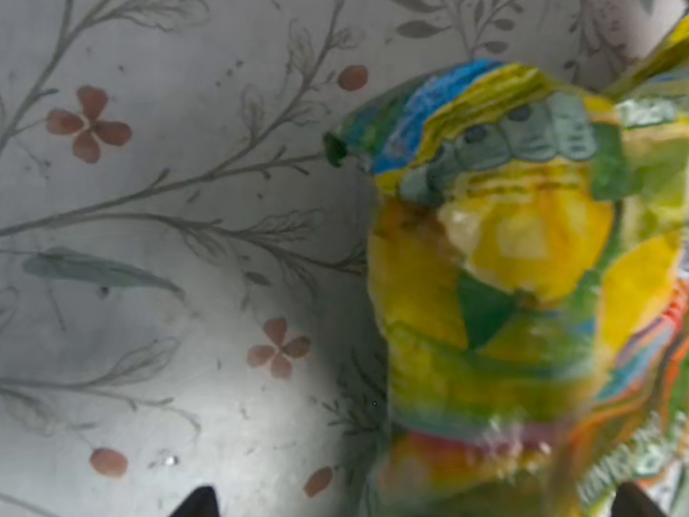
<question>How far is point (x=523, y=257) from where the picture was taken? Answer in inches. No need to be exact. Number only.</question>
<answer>3</answer>
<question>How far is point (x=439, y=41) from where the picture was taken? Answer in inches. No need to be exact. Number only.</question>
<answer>5</answer>
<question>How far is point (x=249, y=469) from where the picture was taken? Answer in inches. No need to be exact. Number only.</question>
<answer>6</answer>
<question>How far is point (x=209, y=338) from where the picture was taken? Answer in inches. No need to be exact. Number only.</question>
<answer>5</answer>
